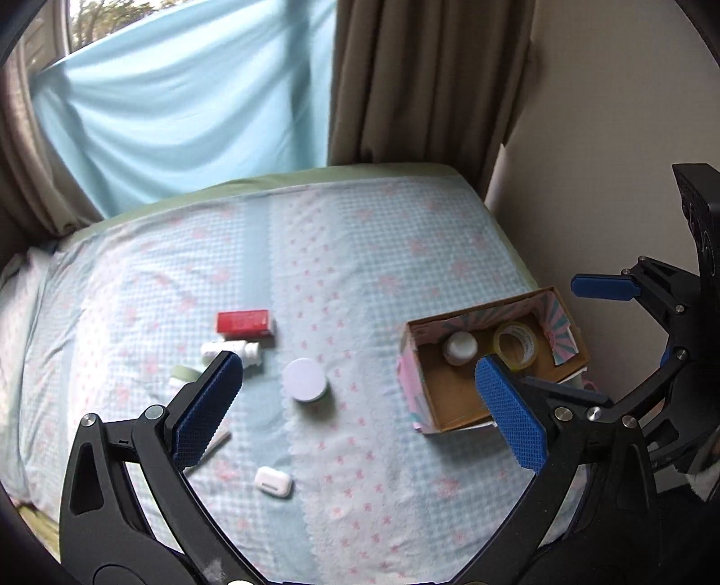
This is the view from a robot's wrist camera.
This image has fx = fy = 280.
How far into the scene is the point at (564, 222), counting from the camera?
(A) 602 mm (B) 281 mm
A
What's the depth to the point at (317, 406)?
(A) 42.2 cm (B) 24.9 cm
A
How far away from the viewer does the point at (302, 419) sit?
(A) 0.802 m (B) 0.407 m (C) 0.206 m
B
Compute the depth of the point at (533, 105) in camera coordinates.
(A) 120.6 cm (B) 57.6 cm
B
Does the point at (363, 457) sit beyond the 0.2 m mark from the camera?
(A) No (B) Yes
B
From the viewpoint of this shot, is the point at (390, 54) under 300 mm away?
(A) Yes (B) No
B
